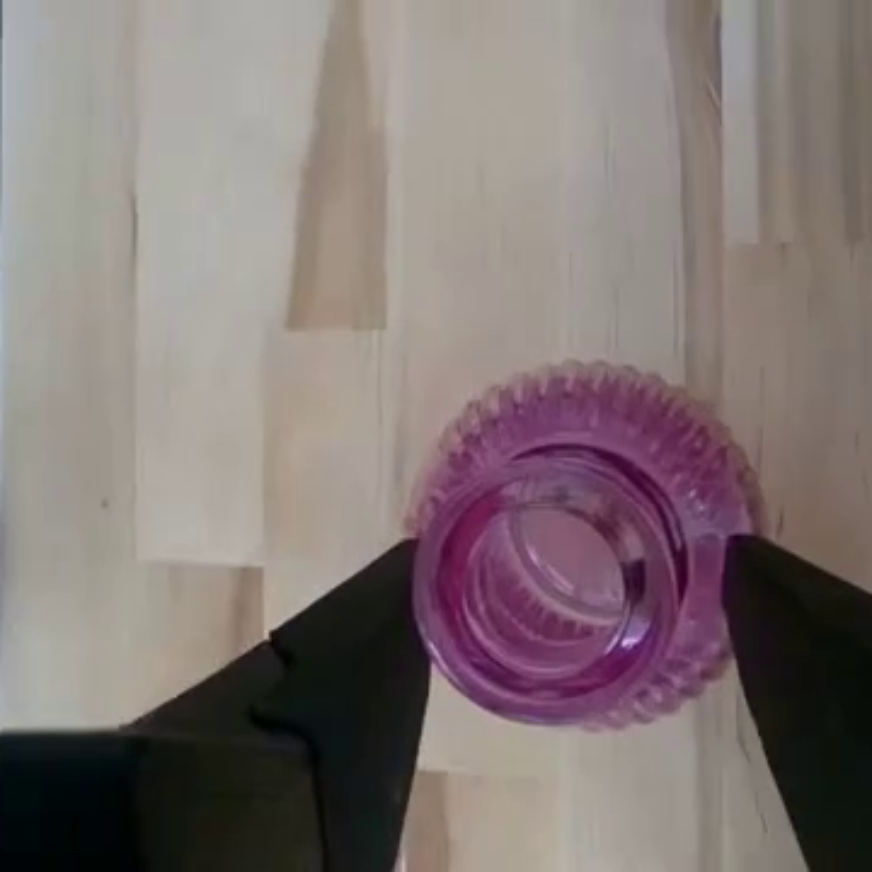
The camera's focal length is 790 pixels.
Your fingertips get to the pink vase if you move the hand 0.0 inches to the left, 0.2 inches up and 0.5 inches forward.
